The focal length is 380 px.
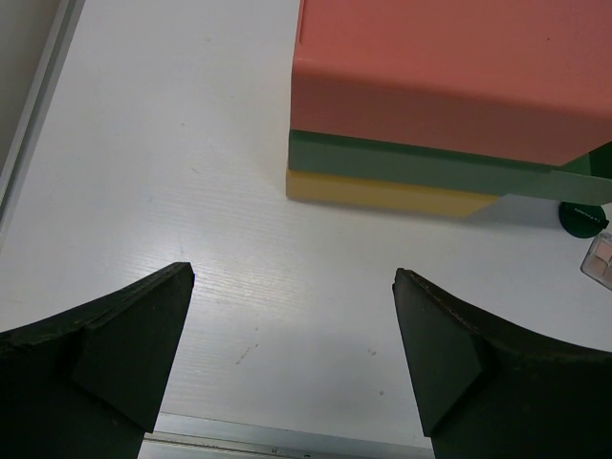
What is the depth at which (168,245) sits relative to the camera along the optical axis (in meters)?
0.386

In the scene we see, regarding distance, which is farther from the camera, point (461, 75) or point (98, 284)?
point (98, 284)

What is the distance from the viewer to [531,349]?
69 mm

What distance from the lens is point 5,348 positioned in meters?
0.062

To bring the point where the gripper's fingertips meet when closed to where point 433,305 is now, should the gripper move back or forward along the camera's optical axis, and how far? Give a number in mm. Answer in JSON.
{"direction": "back", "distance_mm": 46}

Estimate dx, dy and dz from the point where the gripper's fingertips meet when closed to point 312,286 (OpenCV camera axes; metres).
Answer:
(0.013, 0.038, 0.238)

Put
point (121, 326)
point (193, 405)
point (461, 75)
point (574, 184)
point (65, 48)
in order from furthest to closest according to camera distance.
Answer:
point (65, 48)
point (193, 405)
point (574, 184)
point (461, 75)
point (121, 326)

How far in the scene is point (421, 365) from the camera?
11.5 centimetres

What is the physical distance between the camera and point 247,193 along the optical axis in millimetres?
404

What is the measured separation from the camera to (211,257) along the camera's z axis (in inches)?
15.22

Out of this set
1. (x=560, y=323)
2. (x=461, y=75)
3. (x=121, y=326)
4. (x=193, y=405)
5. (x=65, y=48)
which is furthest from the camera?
(x=65, y=48)

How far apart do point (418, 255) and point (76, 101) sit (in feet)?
1.357

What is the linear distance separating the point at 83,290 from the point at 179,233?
0.353ft

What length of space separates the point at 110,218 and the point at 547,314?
1.552 feet

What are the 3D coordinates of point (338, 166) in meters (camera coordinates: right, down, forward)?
(0.027, -0.053, 0.304)

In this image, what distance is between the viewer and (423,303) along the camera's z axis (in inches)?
4.45

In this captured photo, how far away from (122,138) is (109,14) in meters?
0.163

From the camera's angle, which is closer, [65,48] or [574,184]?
[574,184]

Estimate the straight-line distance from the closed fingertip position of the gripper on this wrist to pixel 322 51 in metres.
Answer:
0.122

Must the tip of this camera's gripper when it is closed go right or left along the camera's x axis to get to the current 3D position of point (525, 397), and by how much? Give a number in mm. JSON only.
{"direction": "right", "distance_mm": 42}

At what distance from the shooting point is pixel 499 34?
207 mm

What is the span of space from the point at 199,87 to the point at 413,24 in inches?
11.52

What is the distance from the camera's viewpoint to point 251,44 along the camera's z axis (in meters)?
0.446

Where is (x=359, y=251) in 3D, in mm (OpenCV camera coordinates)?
(56, 19, 399)

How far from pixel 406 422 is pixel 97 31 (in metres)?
0.550

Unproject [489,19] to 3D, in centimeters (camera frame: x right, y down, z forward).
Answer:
(10.3, -12.0, 20.9)
